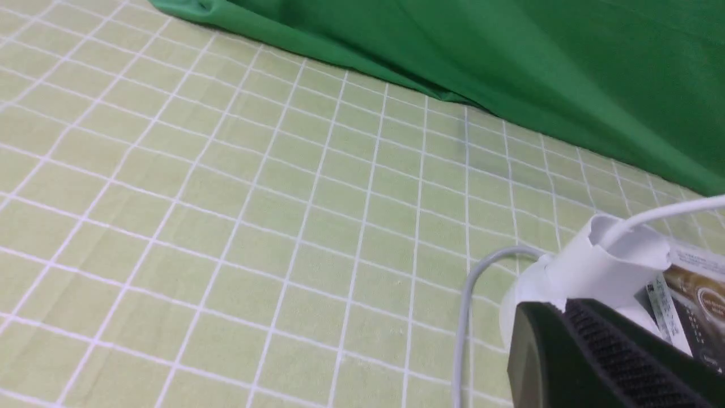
- Find the distance between the surface at (165, 275) and the camera. Use a full sentence.
- From where the picture was taken, the surface at (165, 275) is about 340 mm away.
- Between the surface at (526, 379) and the surface at (708, 207), which is at greater depth? Use a full sentence.
- Of the surface at (526, 379) and the surface at (708, 207), the more remote from the camera is the surface at (708, 207).
- The surface at (256, 298) is how far from the camera? Use a full sentence.
- The estimated depth of the surface at (256, 298) from the camera is 348 mm.
- Depth-wise, how much farther is the surface at (360, 317) than the surface at (217, 385)? Use a full sentence.
- The depth of the surface at (360, 317) exceeds that of the surface at (217, 385) by 61 mm.
- Checking: how far is the surface at (675, 286) from my camera right now? Use a full sentence.
- The range from the camera to the surface at (675, 286) is 436 mm.
